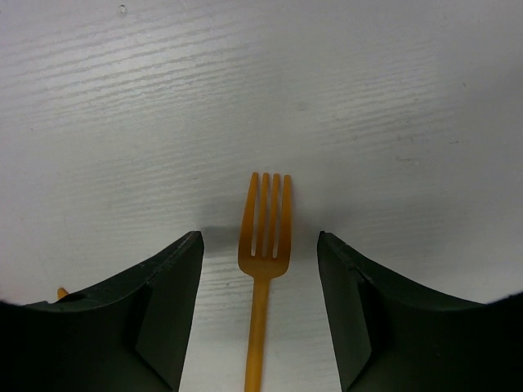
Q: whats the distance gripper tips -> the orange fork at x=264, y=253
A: The orange fork at x=264, y=253 is 0.3 inches away.
